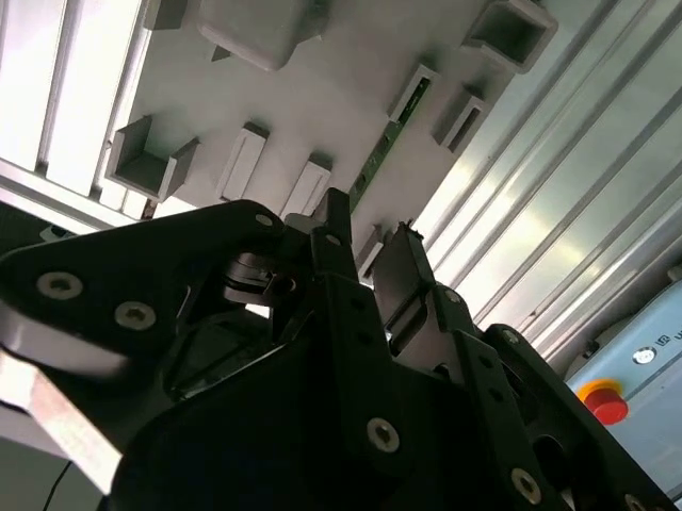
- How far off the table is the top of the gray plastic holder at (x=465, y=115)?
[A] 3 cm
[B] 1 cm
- [A]
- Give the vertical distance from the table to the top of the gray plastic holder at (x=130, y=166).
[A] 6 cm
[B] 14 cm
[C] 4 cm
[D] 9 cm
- [C]
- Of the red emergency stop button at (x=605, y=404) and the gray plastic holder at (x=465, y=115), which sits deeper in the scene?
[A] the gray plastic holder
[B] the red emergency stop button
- [B]
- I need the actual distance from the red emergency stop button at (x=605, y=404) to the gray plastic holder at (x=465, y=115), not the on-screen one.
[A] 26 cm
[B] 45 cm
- [A]
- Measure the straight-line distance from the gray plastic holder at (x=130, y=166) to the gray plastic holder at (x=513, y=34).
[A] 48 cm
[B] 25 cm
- [B]
